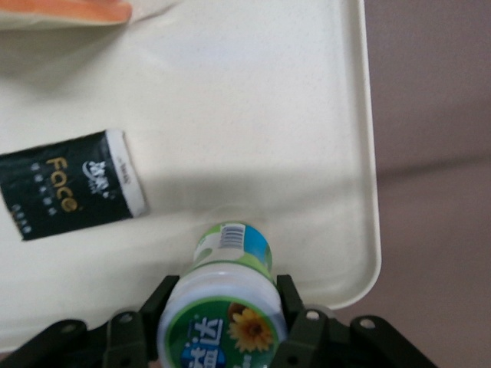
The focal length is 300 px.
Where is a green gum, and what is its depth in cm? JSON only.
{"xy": [224, 290], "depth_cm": 11.6}
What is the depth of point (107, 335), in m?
0.096
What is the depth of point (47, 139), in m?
0.191
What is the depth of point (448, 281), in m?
0.210
